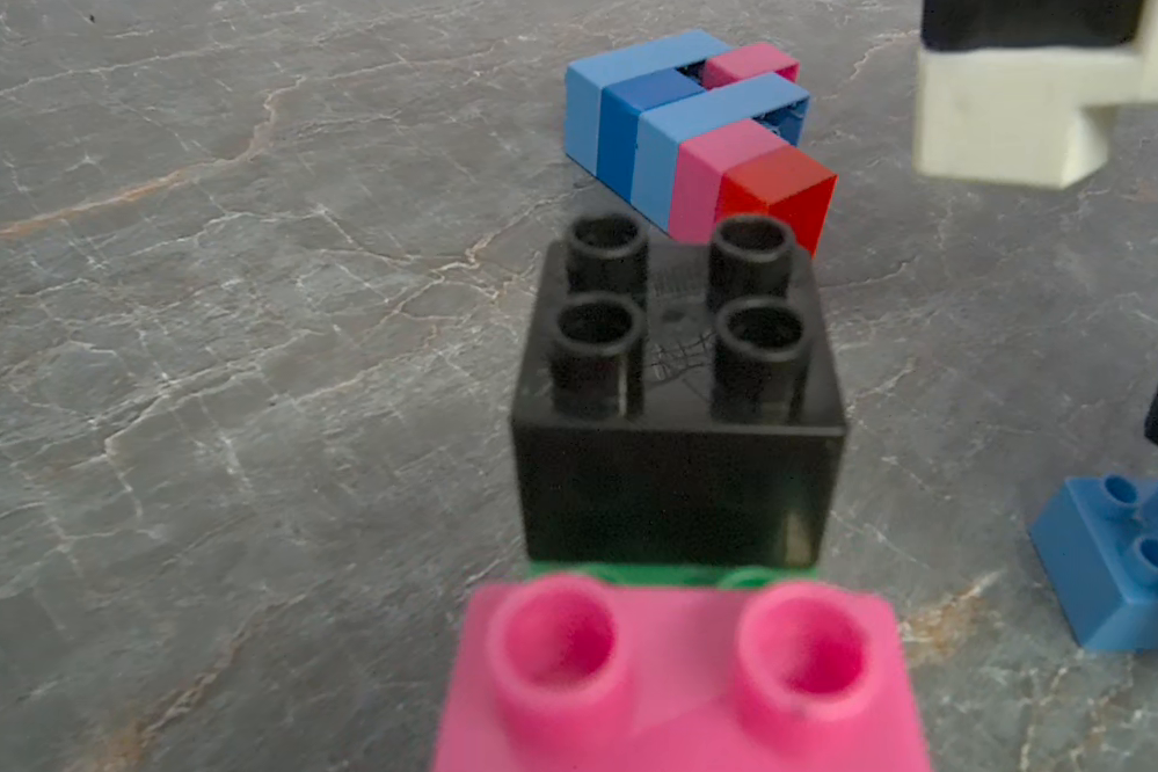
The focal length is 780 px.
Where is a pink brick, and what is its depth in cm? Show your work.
Location: (744, 139)
Edges: (669, 223), (754, 120)
Apparent span = √((754 - 669)² + (223 - 120)²) = 134 px
Real span ≈ 4.0 cm
Depth = focal length × real span / apparent span = 780 × 4.0 / 134 = 23.3 cm
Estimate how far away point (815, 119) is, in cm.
33.3
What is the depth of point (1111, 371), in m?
0.24
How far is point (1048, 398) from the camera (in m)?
0.23
